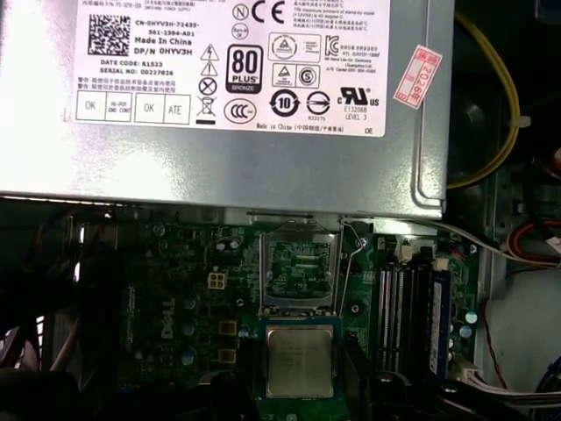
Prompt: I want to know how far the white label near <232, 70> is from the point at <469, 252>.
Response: Roughly 8 inches.

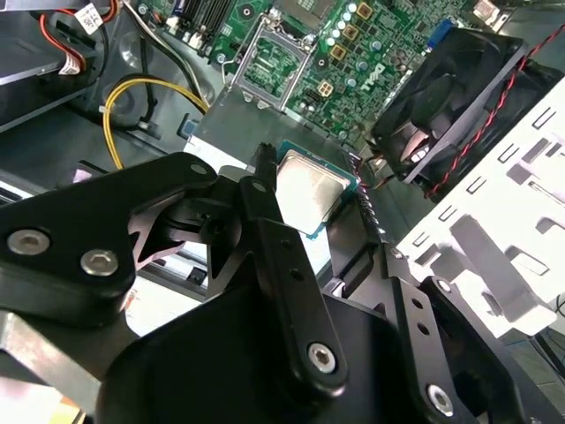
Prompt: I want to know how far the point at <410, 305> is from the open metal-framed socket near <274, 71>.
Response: Roughly 10 inches.

